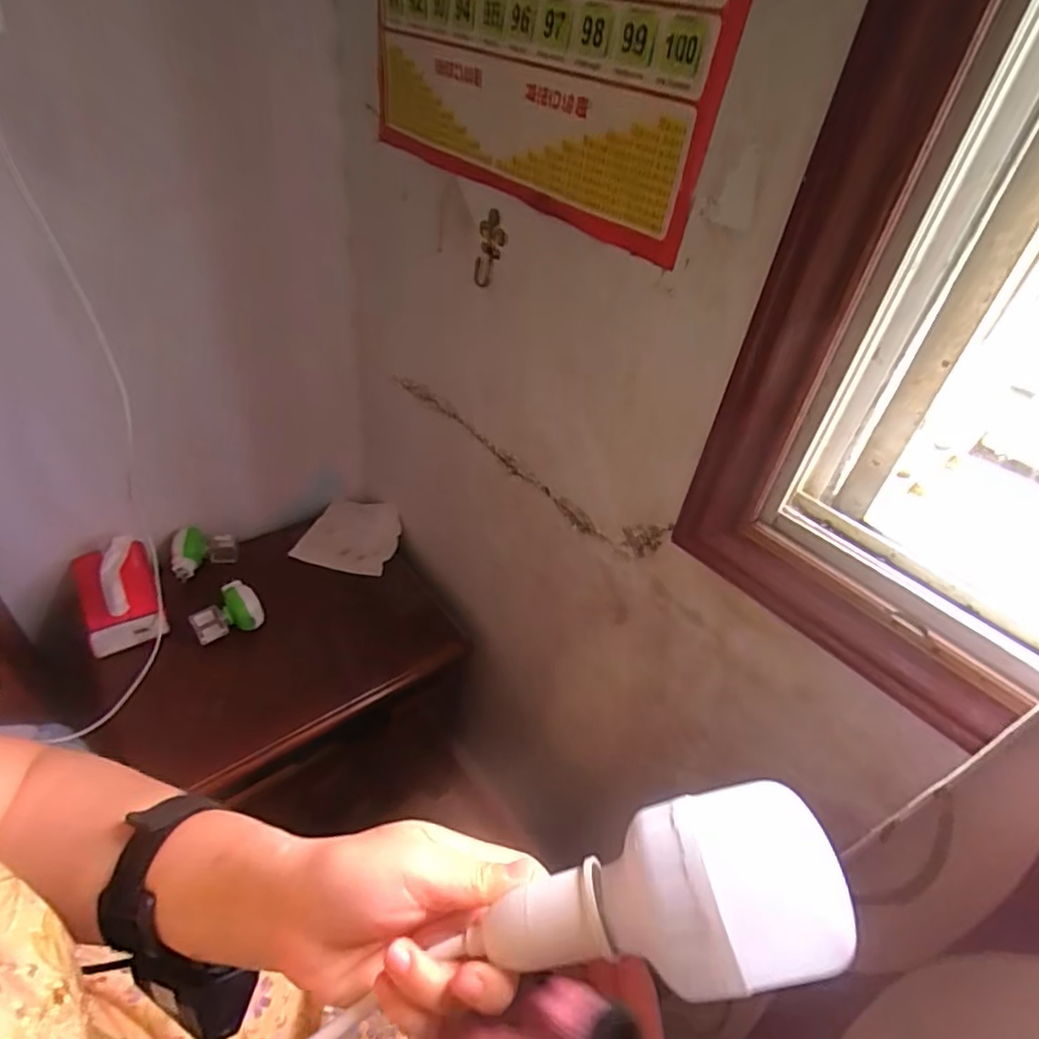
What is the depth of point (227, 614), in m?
0.793
